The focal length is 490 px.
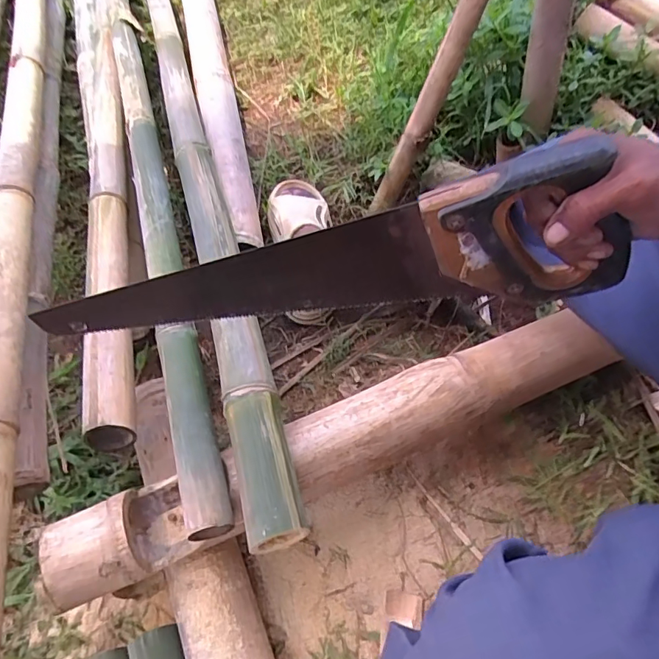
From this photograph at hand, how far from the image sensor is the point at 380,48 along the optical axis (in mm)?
948

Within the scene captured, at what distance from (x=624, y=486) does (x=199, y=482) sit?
509 millimetres

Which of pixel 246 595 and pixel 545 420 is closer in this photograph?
pixel 246 595

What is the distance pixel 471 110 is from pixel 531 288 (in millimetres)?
574

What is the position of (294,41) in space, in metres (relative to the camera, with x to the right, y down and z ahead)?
(-0.075, -0.615, 1.047)

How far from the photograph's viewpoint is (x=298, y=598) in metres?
0.59

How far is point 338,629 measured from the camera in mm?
563

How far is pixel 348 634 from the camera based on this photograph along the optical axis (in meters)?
0.56

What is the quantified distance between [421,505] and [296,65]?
34.96 inches

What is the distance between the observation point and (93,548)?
48.9 centimetres

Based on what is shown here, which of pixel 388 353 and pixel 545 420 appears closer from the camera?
pixel 545 420

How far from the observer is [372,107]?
899 millimetres

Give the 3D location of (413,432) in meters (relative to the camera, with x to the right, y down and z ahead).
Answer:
(0.096, 0.117, 0.561)

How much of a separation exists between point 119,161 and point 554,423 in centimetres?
80.3

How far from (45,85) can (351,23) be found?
64.7 cm

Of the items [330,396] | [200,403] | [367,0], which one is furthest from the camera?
[367,0]

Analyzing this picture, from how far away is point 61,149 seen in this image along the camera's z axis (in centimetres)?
104.2

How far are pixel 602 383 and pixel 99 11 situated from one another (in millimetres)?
1400

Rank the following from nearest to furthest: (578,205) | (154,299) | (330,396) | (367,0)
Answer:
(578,205) → (154,299) → (330,396) → (367,0)

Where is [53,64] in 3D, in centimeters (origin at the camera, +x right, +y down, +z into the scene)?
(-62.2, -59.8, 111.0)

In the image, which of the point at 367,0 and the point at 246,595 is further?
the point at 367,0

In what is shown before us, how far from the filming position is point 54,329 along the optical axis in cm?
49.0

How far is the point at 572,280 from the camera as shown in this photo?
0.39 m
